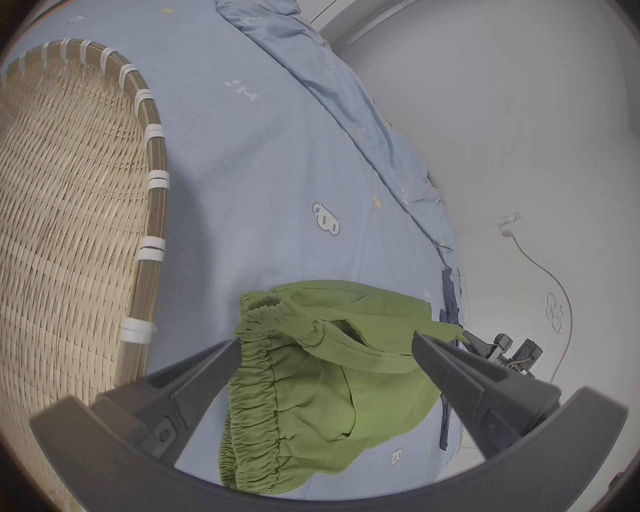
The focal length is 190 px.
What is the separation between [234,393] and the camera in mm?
113

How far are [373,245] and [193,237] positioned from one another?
274 mm

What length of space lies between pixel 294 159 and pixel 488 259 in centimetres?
135.0

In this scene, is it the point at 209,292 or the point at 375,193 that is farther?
the point at 375,193

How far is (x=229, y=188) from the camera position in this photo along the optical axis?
0.161 metres

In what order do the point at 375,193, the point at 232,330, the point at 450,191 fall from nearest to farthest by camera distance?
1. the point at 232,330
2. the point at 375,193
3. the point at 450,191

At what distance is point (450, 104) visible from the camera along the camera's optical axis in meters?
0.889

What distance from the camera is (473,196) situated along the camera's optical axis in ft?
4.057

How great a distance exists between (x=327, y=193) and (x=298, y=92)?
24.0 cm

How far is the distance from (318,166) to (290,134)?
2.53 inches

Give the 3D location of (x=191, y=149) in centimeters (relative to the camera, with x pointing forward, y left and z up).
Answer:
(13.8, 12.2, 9.9)

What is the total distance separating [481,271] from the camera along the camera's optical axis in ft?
3.131

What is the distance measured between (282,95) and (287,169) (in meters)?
0.172

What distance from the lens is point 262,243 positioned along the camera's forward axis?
0.568ft

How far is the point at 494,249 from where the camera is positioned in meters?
0.937

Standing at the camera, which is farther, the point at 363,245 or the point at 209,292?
the point at 363,245

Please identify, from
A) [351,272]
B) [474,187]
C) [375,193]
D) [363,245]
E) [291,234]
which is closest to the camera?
[291,234]

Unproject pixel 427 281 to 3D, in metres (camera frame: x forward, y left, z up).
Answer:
(0.516, -0.327, -0.081)

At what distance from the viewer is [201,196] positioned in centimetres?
14.0

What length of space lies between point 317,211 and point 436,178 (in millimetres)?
1718

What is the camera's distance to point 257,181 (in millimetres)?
185

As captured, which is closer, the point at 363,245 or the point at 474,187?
the point at 363,245

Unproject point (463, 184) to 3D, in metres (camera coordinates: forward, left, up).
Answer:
(1.384, -1.339, 0.654)
